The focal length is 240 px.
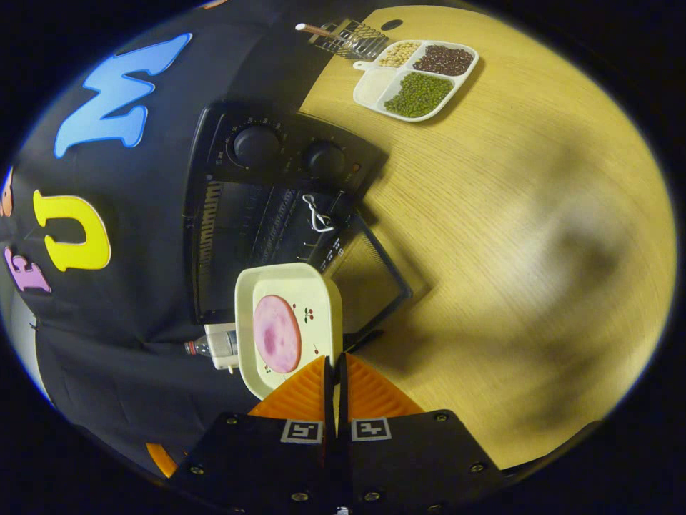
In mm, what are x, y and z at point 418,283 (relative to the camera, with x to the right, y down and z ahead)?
(72, 28, 207)

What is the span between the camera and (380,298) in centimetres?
18.6

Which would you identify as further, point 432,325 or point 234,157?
point 432,325

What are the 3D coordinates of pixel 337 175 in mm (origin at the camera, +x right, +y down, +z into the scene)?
(-5, -93, 216)

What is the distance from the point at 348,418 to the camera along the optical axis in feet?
0.234

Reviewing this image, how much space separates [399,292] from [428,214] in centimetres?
8.7

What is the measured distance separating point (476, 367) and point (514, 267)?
99mm

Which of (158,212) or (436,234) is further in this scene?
(158,212)

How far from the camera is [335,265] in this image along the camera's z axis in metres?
0.246

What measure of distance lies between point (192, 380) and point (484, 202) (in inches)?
53.49

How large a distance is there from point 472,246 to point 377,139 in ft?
0.582

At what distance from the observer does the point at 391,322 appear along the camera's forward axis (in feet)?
0.759

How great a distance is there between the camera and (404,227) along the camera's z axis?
0.219 metres

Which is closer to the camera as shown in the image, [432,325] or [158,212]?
[432,325]

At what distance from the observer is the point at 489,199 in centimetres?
14.8

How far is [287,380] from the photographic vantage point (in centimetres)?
10.4

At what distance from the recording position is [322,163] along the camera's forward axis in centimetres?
18.2
